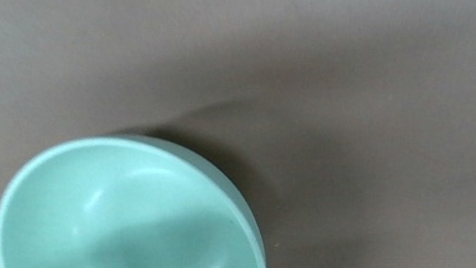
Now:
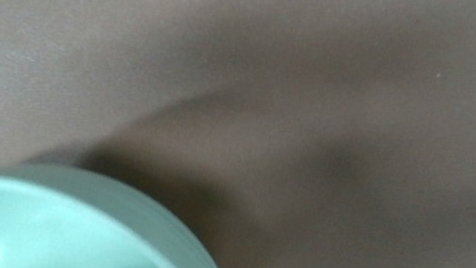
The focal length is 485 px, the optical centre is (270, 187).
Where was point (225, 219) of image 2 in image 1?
[243, 186]
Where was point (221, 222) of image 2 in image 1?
[240, 188]
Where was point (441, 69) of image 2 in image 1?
[392, 91]
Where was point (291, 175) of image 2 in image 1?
[292, 156]
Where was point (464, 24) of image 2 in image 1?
[406, 65]
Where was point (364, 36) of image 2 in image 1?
[345, 68]
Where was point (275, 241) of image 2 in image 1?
[277, 202]
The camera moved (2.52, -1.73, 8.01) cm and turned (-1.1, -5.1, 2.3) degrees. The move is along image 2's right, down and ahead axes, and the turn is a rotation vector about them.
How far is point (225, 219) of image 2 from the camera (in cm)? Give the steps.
In image 1: (243, 186)
Lens distortion: small
Without the rotation = (243, 186) rotated by (1.1, 5.1, -2.3) degrees = (286, 177)
Parallax in x = 286 - 225 = 61 px
Pixels from centre = 286 - 270 = 16 px
Depth = (focal length · move right - pixels from centre · move ahead) / parallax = (485 · 2.52 - 16 · 8.01) / 61 = (1222.2 - 128.16) / 61 = 1094.04 / 61 = 17.9 cm
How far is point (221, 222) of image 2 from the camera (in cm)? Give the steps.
In image 1: (240, 188)
Lens distortion: small
Without the rotation = (240, 188) rotated by (1.1, 5.1, -2.3) degrees = (283, 179)
Parallax in x = 283 - 221 = 62 px
Pixels from centre = 283 - 270 = 13 px
Depth = (focal length · move right - pixels from centre · move ahead) / parallax = (485 · 2.52 - 13 · 8.01) / 62 = (1222.2 - 104.13) / 62 = 1118.07 / 62 = 18.0 cm
